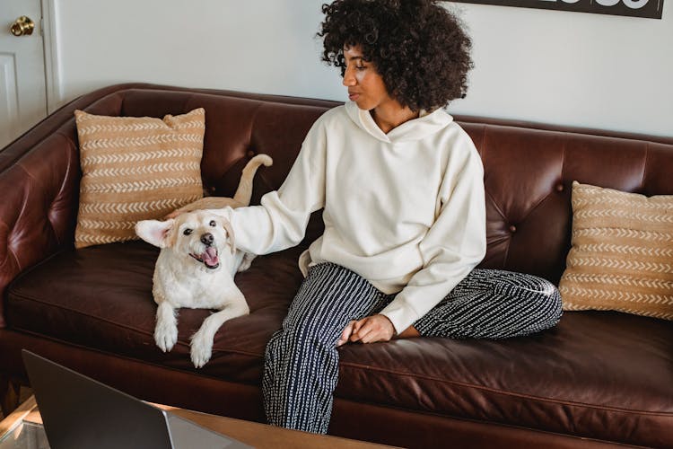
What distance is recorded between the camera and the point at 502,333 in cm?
185

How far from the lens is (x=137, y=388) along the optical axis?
1921 mm

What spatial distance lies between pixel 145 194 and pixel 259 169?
0.38m

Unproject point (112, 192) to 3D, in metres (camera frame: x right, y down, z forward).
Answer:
(-0.70, -0.10, 2.25)

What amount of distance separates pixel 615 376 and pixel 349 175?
0.85m

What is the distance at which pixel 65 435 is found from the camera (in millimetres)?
1233

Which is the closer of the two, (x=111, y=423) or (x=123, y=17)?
(x=111, y=423)

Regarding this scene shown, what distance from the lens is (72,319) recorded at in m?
1.91

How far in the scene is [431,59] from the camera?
1917 millimetres

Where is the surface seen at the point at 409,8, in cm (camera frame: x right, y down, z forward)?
(19, -58, 190)

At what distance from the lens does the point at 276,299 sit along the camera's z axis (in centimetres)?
202

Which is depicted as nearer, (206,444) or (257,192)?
(206,444)

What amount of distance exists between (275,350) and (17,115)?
186cm

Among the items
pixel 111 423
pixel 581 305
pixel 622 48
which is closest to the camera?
pixel 111 423

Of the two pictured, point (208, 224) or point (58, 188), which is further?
point (58, 188)

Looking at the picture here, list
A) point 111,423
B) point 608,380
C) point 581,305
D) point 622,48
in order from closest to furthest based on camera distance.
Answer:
1. point 111,423
2. point 608,380
3. point 581,305
4. point 622,48

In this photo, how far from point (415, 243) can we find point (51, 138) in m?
1.23

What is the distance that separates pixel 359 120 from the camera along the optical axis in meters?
1.99

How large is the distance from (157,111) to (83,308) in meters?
0.87

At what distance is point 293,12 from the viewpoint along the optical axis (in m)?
2.62

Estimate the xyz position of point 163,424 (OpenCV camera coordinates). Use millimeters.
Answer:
(-260, 301, 1075)

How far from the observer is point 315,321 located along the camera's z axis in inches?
69.2

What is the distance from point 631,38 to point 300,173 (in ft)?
4.10
